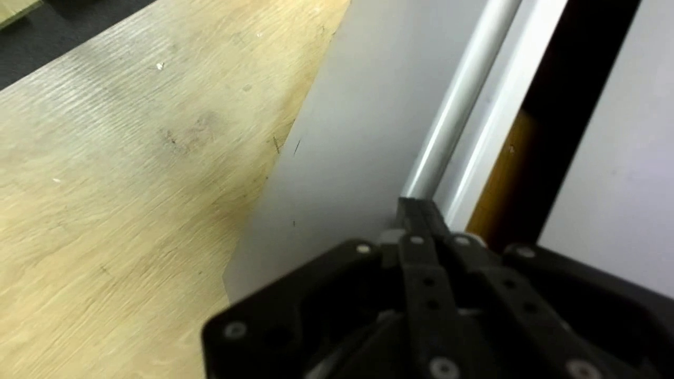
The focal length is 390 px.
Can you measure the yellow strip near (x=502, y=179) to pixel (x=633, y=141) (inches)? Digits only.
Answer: 10.2
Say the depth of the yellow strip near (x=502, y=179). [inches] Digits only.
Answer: 16.9
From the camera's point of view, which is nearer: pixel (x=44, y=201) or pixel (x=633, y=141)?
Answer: pixel (x=633, y=141)
